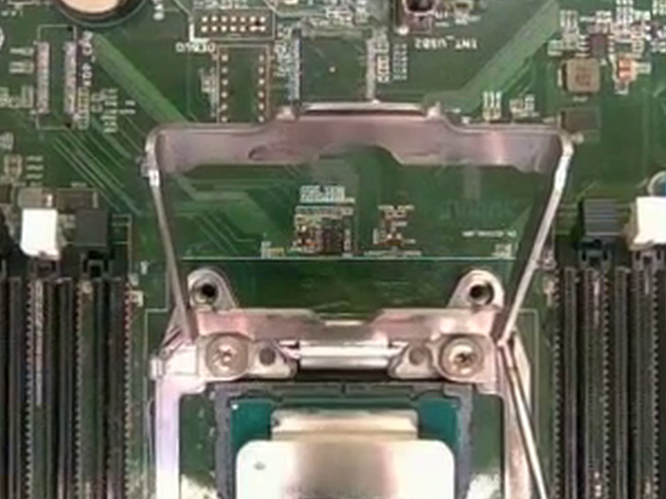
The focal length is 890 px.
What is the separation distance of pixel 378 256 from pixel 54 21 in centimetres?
8.2

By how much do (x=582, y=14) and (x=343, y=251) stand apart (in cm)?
6.9

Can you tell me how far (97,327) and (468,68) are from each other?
92 mm

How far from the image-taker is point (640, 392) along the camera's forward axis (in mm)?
182

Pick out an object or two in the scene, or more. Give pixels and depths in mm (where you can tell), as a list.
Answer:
- cpu cover (358, 121)
- thin locking lever (530, 466): 182 mm

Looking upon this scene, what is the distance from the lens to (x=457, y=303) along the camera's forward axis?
18.2cm

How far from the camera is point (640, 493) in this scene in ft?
0.599

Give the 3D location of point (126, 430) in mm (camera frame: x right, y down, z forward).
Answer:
(-42, 36, 180)

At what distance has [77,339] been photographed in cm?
17.8

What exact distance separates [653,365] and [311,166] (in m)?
0.079

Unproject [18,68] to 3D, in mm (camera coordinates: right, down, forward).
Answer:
(-65, -37, 179)

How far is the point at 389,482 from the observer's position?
0.562 feet

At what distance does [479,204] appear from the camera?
182mm

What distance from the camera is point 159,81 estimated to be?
180 millimetres

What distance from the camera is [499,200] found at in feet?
0.599
